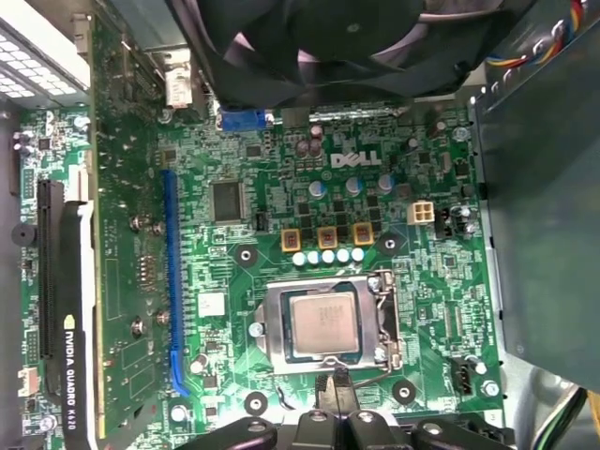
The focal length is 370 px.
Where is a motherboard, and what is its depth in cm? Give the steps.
Position in the image: (274, 253)
Opposite edges: (13, 238), (479, 207)
Span in pixels = √((479 − 13)² + (238 − 207)²) = 467 px
Actual span ≈ 23.9 cm
Distance = focal length × actual span ÷ span in pixels = 370 × 23.9 ÷ 467 = 18.9 cm
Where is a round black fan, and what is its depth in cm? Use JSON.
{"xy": [267, 53], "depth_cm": 13.0}
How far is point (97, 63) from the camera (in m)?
0.131
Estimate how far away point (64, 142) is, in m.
0.197
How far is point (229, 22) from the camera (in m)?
0.108
